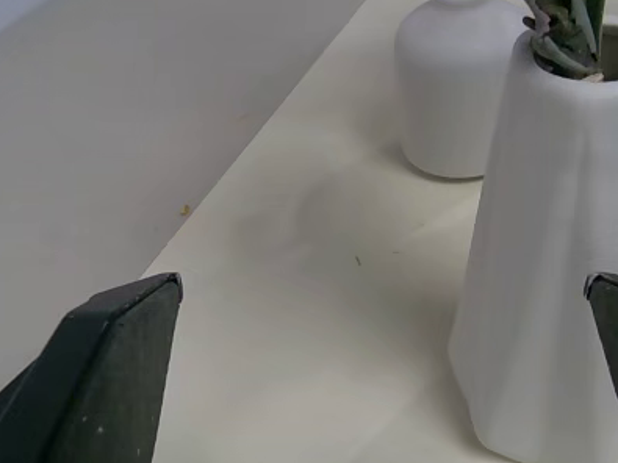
In this photo, does the tall vase @ [581, 235] lie less than 220 mm from the point the shot was taken from?
[a] No
[b] Yes
Answer: [b]
In this photo, does the point at [60, 407] lie less than 200 mm from the point the shot was taken from?
[a] Yes
[b] No
Answer: [a]
In this photo, does the point at [606, 265] lie less than 70 mm from the point the shot was taken from?
[a] Yes
[b] No
Answer: [b]
In this photo, does the point at [318, 338] lie less than 170 mm from the point the shot was taken from?
[a] No
[b] Yes
Answer: [a]
In this photo, does the point at [567, 255] lie less than 300 mm from the point the shot was taken from?
[a] Yes
[b] No
Answer: [a]
In this photo, does the point at [93, 205] lie less than 580 mm from the point the shot was taken from?
[a] Yes
[b] No
Answer: [a]
In this picture, how far from the camera is the point at [564, 312]?
[a] 312 mm
[b] 163 mm
Answer: [b]
